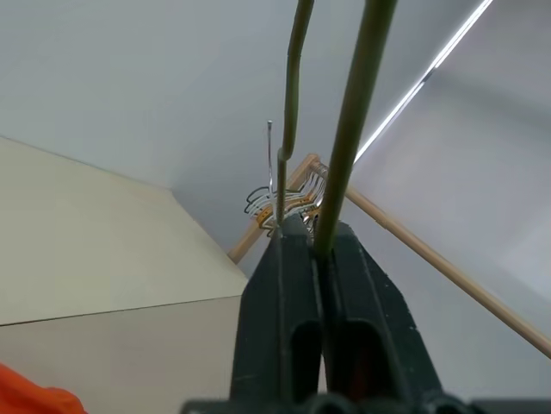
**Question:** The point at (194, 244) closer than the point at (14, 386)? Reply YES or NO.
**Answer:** NO.

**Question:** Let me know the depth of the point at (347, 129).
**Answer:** 6.0 centimetres.

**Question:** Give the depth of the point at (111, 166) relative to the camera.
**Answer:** 72.7 centimetres.

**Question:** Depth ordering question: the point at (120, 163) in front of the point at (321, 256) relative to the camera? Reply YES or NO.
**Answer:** NO.

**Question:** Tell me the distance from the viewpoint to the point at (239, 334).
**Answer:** 6.2 centimetres.

